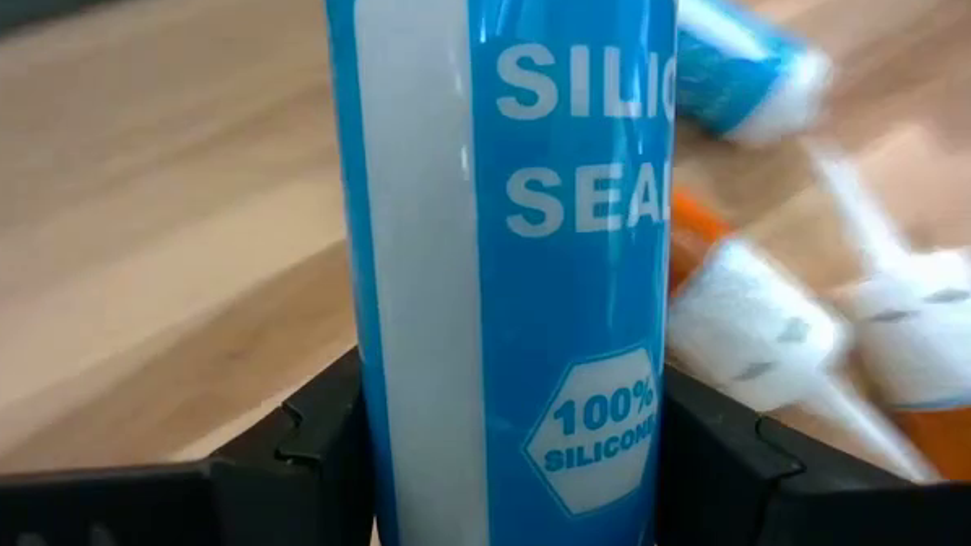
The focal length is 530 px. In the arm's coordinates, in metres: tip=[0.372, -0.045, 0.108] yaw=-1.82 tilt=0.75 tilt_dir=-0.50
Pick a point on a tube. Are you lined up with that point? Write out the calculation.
Tube: at (509, 264)
Spot straight below the gripper: (522, 374)
Gap right in the picture ≈ -0.018 m
Gap up in the picture ≈ 0.003 m
Picture right, in the arm's axes = (cos(yaw), sin(yaw)) = (cos(-1.82), sin(-1.82)) = (-0.247, -0.969)
Picture up, in the arm's axes = (-sin(yaw), cos(yaw)) = (0.969, -0.247)
Move = gap right × picture right + gap up × picture up = -0.018 × (-0.247, -0.969) + 0.003 × (0.969, -0.247) = (0.007, 0.017) m
Goal = tip + move = (0.372, -0.045) + (0.007, 0.017) = (0.379, -0.028) m
Length of the move = √(0.007² + 0.017²) = 0.018 m
Lined up (within 0.02 m)? 0.018 < 0.02, so yes
